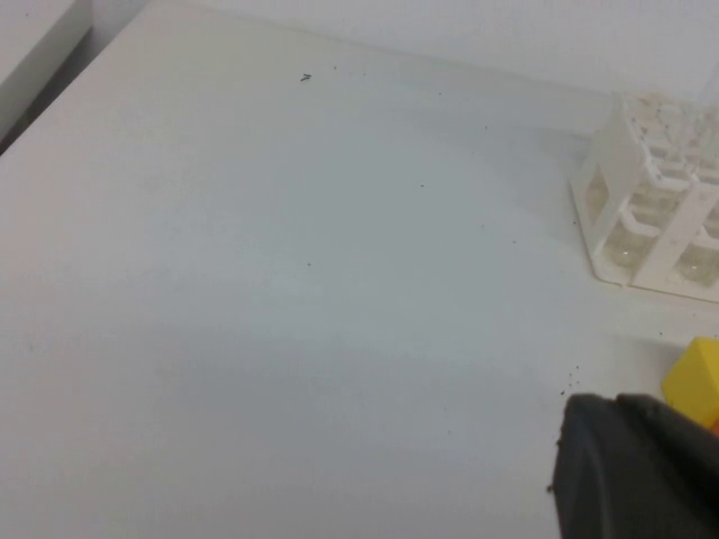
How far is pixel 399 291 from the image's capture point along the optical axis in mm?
357

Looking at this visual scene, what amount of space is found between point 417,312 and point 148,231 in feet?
0.509

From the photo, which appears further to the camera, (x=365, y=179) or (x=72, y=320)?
(x=365, y=179)

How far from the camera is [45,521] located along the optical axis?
0.793 feet

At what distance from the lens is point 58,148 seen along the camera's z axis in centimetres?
43.1

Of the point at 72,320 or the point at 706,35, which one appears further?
the point at 706,35

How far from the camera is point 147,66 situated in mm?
535

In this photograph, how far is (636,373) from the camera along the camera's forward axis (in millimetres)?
339

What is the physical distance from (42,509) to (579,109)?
1.635ft

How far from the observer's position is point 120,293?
33.7 cm

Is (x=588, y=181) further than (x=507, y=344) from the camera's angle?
Yes

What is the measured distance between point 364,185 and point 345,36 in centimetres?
24.6

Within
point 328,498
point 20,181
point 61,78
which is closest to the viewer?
point 328,498

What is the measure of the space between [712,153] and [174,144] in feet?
1.098

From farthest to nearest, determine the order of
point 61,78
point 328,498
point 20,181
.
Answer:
point 61,78
point 20,181
point 328,498

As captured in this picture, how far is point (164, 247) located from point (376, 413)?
15.5 centimetres

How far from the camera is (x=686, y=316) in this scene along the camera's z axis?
38.5cm

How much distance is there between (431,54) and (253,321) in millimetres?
390

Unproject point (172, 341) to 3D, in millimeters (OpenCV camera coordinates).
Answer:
(-83, 29, 314)

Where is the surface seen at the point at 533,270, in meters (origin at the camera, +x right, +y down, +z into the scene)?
(0.102, -0.005, 0.386)

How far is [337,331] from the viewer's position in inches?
12.89

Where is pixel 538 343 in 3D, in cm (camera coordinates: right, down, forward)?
(9.3, 3.2, 33.9)

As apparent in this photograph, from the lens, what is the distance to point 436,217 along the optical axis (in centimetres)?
41.8
